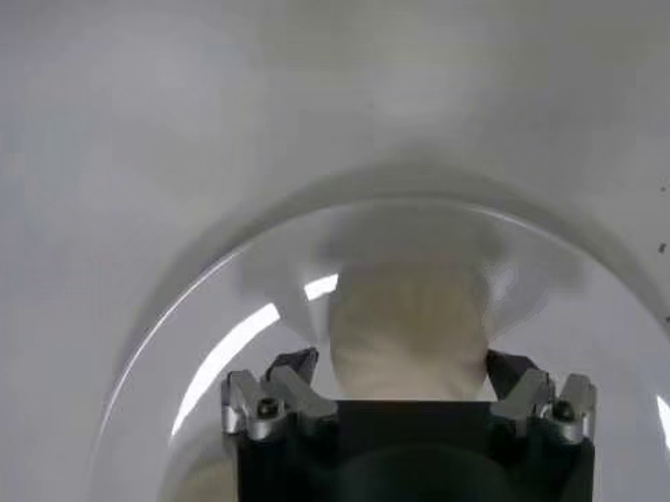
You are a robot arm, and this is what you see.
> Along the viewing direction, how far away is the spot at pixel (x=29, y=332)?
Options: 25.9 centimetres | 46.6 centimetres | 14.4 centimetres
25.9 centimetres
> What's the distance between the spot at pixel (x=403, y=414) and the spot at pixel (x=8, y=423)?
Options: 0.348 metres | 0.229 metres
0.229 metres
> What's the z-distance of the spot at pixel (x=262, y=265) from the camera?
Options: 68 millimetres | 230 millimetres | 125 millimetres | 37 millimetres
230 millimetres
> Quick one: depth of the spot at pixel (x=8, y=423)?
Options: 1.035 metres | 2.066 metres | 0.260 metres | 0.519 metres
0.260 metres
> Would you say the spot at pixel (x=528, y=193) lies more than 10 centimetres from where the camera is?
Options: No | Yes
Yes
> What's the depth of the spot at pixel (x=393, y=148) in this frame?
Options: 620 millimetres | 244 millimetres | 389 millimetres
244 millimetres
